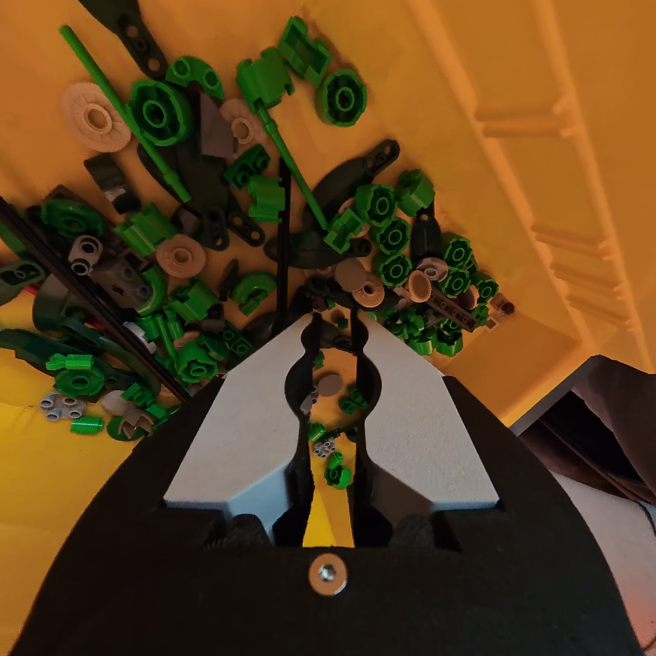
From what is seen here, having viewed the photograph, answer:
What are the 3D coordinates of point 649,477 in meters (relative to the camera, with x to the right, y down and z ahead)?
(0.298, 0.140, 0.289)

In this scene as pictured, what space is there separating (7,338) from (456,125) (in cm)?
16.6

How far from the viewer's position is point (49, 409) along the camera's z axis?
5.62 inches

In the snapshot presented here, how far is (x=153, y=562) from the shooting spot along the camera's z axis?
54mm

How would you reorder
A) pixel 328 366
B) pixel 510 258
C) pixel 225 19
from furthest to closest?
pixel 328 366 → pixel 510 258 → pixel 225 19

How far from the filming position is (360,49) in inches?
4.13

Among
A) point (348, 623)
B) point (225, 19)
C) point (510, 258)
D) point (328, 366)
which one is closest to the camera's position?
point (348, 623)

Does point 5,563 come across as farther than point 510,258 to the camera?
No

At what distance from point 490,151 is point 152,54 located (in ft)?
0.33

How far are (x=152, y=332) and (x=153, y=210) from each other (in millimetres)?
49

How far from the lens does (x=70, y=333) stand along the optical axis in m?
0.13

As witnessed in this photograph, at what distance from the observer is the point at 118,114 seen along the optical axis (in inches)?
4.14

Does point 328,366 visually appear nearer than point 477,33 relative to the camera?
No

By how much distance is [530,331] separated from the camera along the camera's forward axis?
0.621 feet

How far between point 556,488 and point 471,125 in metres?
0.10

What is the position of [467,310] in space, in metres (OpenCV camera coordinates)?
(0.077, -0.009, 0.180)

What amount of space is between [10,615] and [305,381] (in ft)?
0.37

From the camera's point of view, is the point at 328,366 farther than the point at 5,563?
Yes

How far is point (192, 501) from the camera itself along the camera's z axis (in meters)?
0.06

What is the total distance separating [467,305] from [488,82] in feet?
0.37

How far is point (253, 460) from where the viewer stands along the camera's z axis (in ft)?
0.23

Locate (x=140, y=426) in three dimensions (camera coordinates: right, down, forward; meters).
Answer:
(-0.088, 0.047, 0.157)

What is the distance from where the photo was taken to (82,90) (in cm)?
10.1
